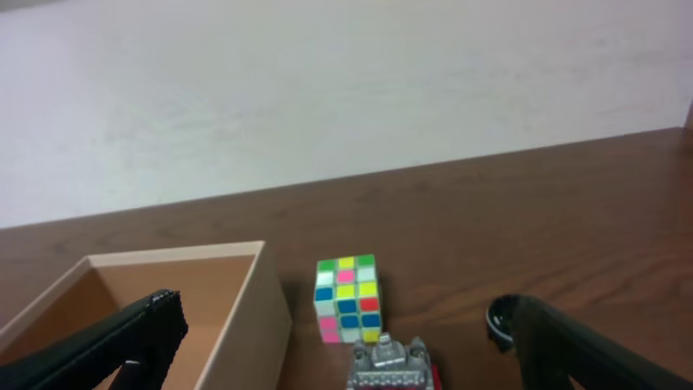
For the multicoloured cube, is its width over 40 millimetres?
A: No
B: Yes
B
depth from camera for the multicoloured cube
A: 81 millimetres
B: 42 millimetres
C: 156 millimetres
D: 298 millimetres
D
